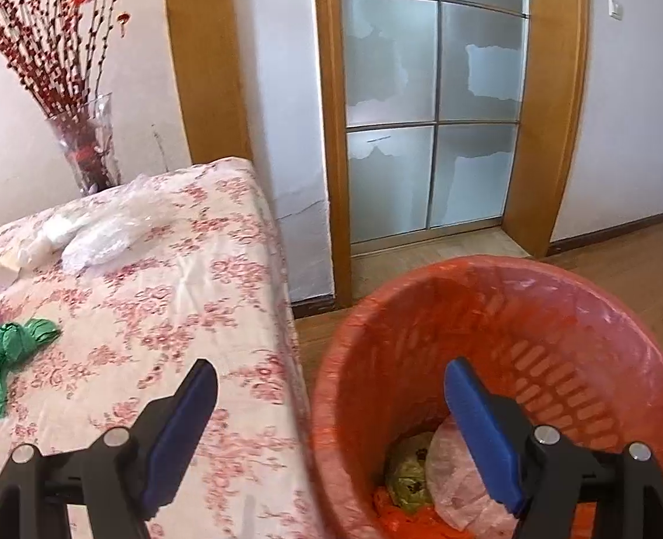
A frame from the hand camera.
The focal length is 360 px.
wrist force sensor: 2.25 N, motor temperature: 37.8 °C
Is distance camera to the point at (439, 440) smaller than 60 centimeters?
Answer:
Yes
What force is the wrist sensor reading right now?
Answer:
The wrist force sensor is reading 2.25 N.
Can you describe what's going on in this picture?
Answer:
A two-fingered gripper with blue pads is positioned in front of a table with a floral cloth and a reddish-orange plastic basket with some items at the bottom. Crumpled clear plastic, a green bundle and a glass vase of red-berried branches are on the table. Behind them is a wood-framed doorway with frosted glass panels.
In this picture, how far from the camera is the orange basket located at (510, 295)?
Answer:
29.4 centimeters
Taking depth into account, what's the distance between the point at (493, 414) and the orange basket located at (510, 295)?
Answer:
24.6 centimeters
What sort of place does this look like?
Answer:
It looks like a room in a home, with pale walls, a wood-look floor and a wood-framed doorway.
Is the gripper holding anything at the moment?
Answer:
No, nothing
